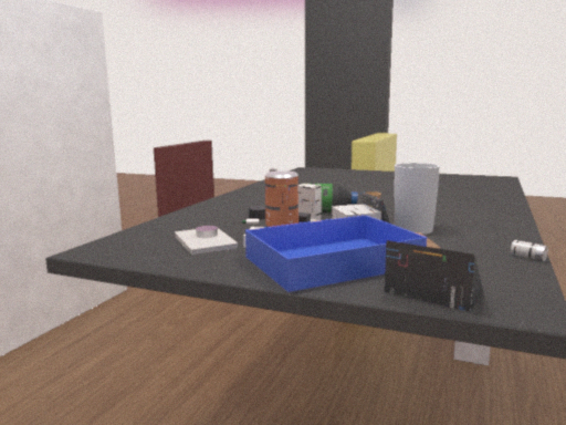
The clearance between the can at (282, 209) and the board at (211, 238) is 85 mm.
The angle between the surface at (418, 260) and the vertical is 0 deg.
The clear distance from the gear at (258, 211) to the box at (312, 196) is 72 mm.
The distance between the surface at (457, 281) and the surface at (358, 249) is 153 mm.
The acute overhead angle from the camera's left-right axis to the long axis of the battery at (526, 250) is 47 deg.
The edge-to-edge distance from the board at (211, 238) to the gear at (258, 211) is 121 mm.
